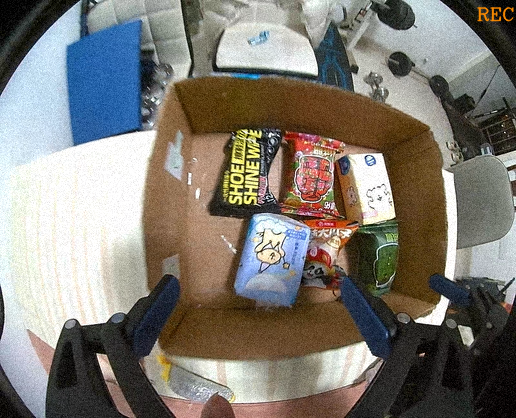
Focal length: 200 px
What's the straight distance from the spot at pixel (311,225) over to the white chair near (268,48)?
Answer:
My estimate is 80.9 centimetres.
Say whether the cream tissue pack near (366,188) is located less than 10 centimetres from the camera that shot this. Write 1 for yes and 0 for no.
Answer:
0
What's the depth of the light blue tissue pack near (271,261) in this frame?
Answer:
I'd say 22.0 centimetres.
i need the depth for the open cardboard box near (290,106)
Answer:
I'd estimate 19.4 centimetres.
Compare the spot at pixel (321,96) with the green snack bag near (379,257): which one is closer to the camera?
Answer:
The spot at pixel (321,96).
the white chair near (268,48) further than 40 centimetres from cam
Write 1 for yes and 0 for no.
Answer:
1
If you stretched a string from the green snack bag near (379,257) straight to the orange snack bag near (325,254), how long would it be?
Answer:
approx 7.6 centimetres
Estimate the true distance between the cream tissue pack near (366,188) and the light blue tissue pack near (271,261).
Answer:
Straight line: 14.8 centimetres.
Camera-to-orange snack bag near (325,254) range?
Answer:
Close to 21.1 centimetres.
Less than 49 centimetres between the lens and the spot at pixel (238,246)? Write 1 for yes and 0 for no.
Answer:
1
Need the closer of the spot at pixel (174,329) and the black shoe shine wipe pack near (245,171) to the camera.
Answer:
The spot at pixel (174,329) is closer to the camera.
